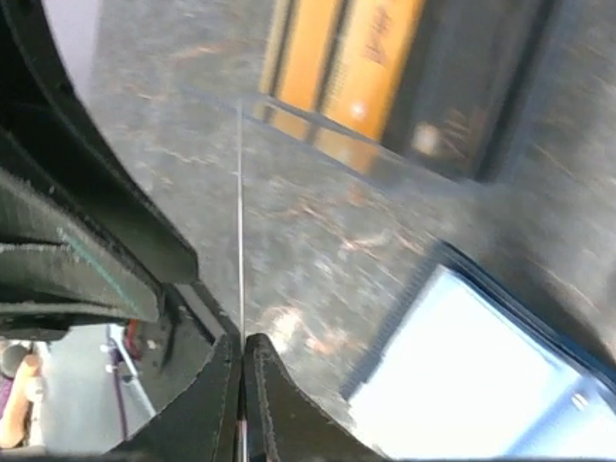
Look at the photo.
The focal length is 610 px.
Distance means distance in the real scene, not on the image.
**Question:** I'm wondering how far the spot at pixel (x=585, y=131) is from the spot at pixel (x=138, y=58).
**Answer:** About 45.0 centimetres.

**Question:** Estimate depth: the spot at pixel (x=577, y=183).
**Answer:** About 23.7 centimetres.

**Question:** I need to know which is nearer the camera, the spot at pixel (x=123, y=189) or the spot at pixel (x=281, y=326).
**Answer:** The spot at pixel (x=123, y=189).

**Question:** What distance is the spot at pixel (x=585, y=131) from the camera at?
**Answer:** About 23.5 centimetres.

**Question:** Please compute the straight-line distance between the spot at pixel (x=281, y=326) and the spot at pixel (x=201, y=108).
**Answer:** About 19.0 centimetres.

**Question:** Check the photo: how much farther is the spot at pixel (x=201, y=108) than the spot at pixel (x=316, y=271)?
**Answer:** About 11.6 centimetres.

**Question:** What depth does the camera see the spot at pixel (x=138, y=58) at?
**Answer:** About 57.8 centimetres.

